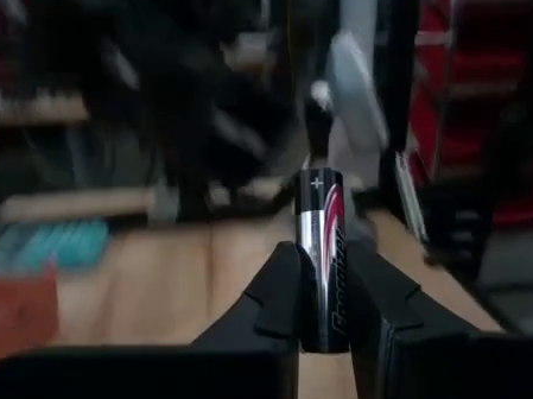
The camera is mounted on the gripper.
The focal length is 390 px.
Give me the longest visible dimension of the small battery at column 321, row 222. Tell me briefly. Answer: Approximately 4.7 cm.
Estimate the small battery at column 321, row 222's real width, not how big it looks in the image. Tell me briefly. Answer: The small battery at column 321, row 222: about 1.0 cm.
